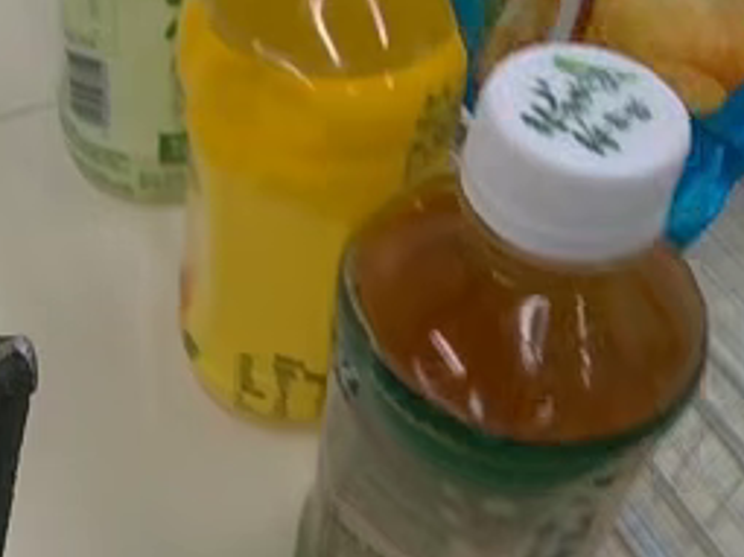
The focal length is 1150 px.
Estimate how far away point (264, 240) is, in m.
0.249
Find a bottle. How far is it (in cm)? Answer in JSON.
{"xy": [517, 354], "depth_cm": 17.3}
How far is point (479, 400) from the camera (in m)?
0.176
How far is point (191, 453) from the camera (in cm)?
29.5
